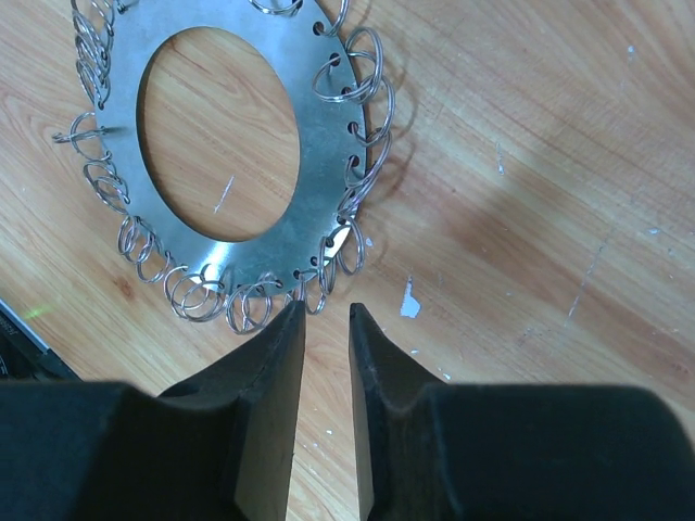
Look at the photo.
Query: Roughly how far is the surface at (x=22, y=482) from the surface at (x=382, y=319) in the actual scene in inches? Digits only.
Result: 5.8
Query: How far is it from the surface at (x=258, y=103) over to the surface at (x=363, y=21) in inches? Digits only.
Result: 2.0
Query: What distance is the surface at (x=500, y=250) from the camera at in inches? Digits only.
Result: 5.5
Query: Tell me how far into the scene the surface at (x=211, y=103) sits, measured from the camera. Measure in inches. Digits only.
Result: 6.9
Query: How far into the scene is the surface at (x=258, y=103), counting from the camera in inches? Digits only.
Result: 6.5
Query: Measure the surface at (x=605, y=30) to the surface at (x=211, y=103), straight line. Measure in inches. Digits only.
Result: 5.5
Query: Need depth of the surface at (x=22, y=482) from the camera. Measure in inches. Digits only.
Result: 1.1
